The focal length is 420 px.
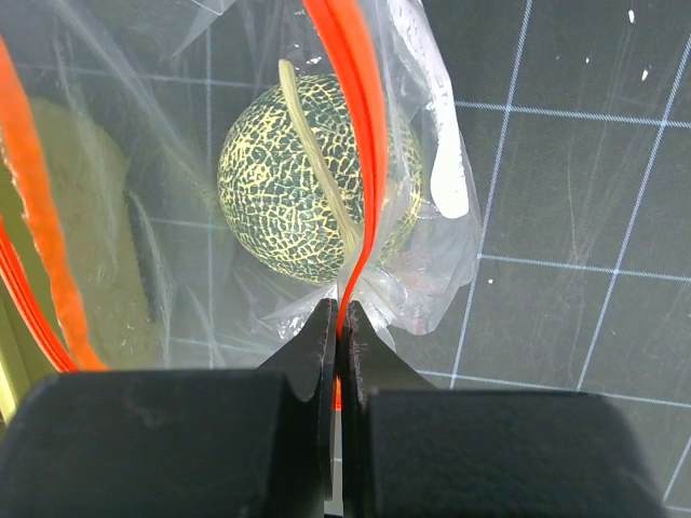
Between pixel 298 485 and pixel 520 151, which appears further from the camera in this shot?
pixel 520 151

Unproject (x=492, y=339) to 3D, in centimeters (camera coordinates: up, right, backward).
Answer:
(-6.6, 12.0, -34.7)

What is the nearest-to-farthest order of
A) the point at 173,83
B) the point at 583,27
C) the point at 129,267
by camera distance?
1. the point at 583,27
2. the point at 173,83
3. the point at 129,267

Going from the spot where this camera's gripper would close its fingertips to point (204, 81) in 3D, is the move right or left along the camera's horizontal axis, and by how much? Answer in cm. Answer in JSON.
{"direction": "left", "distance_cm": 10.0}

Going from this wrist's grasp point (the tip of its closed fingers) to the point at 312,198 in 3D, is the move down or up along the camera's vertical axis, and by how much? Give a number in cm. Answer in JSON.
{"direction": "up", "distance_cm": 4.6}

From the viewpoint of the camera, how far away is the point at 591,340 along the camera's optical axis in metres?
0.339

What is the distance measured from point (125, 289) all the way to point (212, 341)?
84 millimetres

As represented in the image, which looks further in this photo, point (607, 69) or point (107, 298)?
point (107, 298)

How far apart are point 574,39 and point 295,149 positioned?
21.1cm

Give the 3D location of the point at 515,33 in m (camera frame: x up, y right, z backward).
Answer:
(0.148, 0.111, -0.276)

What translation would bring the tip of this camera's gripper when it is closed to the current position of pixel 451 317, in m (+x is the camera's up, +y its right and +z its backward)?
(-0.030, 0.088, -0.195)

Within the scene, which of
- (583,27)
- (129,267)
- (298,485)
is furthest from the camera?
(129,267)

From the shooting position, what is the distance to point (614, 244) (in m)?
0.313

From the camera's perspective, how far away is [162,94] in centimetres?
30.8

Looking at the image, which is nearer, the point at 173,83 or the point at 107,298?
the point at 173,83

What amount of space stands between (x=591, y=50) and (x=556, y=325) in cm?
20.1

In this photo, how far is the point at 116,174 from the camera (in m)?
0.328

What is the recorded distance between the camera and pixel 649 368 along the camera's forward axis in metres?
0.342

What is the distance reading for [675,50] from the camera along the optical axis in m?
0.270

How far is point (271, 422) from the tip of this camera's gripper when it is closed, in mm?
115

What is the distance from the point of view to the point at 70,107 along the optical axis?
312 mm

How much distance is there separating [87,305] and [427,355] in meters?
0.285

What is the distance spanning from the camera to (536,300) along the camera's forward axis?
333 mm

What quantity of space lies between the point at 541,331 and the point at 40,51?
1.433 feet

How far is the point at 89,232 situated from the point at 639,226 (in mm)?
421

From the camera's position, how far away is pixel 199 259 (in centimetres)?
34.8

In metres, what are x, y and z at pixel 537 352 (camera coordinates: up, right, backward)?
(-0.077, 0.157, -0.347)
